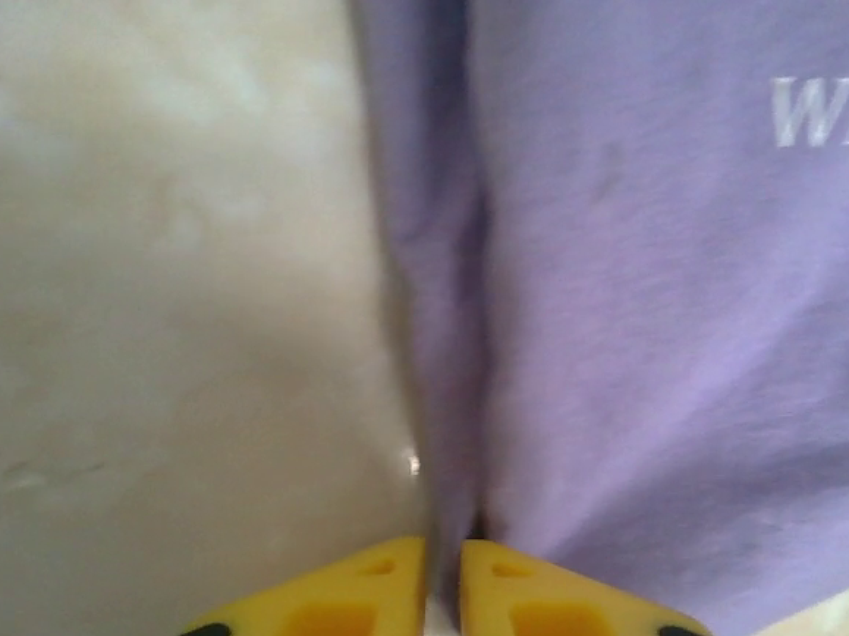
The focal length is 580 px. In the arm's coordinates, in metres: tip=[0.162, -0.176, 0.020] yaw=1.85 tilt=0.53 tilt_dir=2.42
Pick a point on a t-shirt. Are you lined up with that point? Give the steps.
T-shirt: pixel (648, 201)
Spot straight below the gripper: (421, 542)
Offset right in the picture ≈ 0.029 m
Offset up in the picture ≈ 0.058 m
Picture right, in the arm's axes = (cos(yaw), sin(yaw)) = (cos(1.85), sin(1.85)) = (-0.276, 0.961)
Picture up, in the arm's axes = (-sin(yaw), cos(yaw)) = (-0.961, -0.276)
Move = offset right × picture right + offset up × picture up = 0.029 × (-0.276, 0.961) + 0.058 × (-0.961, -0.276) = (-0.064, 0.012) m
New position = tip + move = (0.162, -0.176) + (-0.064, 0.012) = (0.098, -0.164) m
Length of the move = √((-0.064)² + 0.012²) = 0.065 m
Lined up (within 0.02 m)? 0.065 ≥ 0.02, so no
